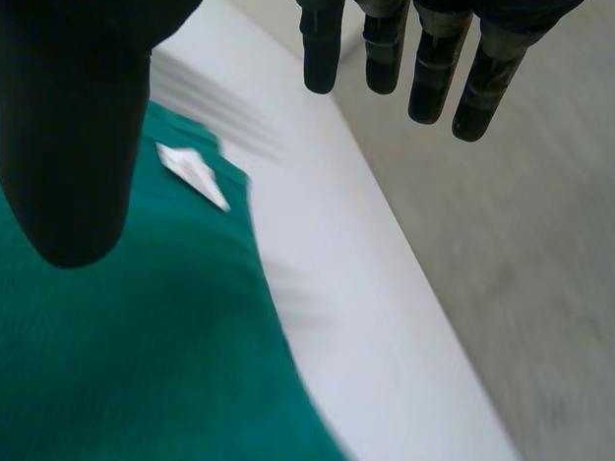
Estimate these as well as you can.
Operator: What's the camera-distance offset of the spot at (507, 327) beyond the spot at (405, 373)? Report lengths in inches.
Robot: Around 6.2 inches
